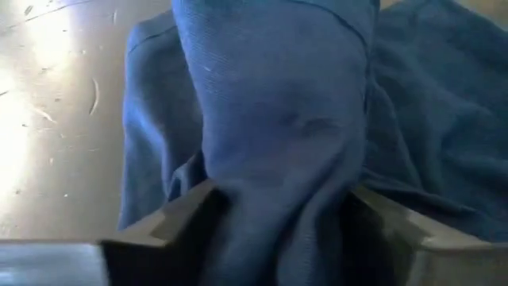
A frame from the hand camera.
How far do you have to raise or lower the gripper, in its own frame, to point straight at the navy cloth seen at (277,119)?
up: 3.3cm
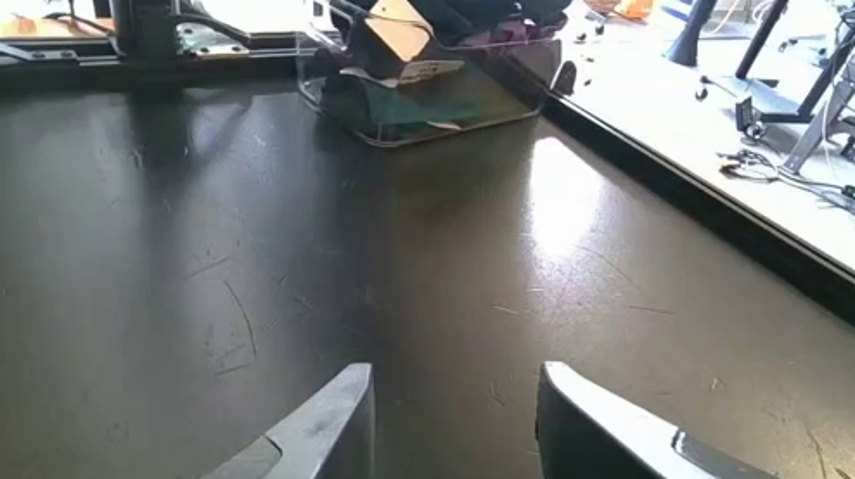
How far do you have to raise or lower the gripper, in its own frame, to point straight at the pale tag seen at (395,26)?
up: 9.3cm
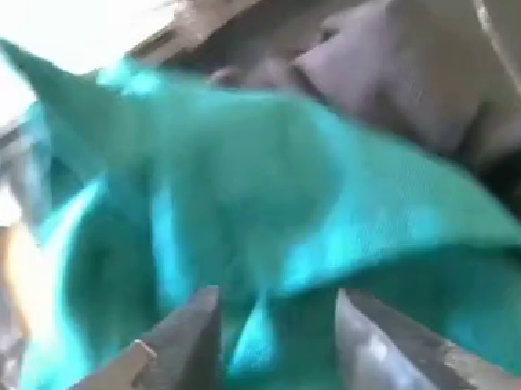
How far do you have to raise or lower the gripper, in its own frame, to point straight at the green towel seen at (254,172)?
up: 3.0cm
